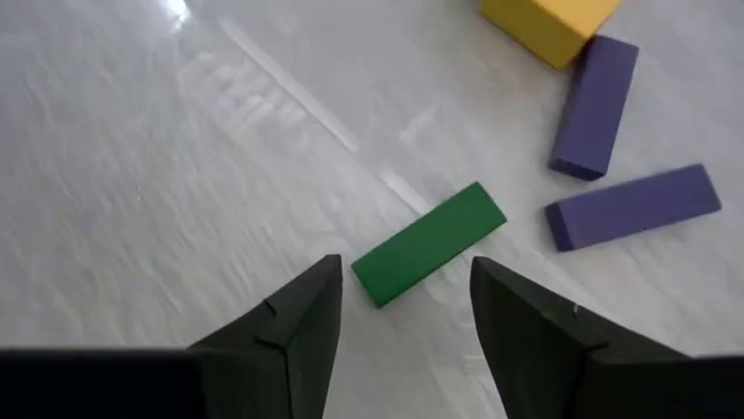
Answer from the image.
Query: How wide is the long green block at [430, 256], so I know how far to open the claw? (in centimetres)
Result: 2.4 centimetres
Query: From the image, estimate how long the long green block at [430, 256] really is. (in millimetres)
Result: 75 millimetres
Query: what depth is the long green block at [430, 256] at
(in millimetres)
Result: 180 millimetres
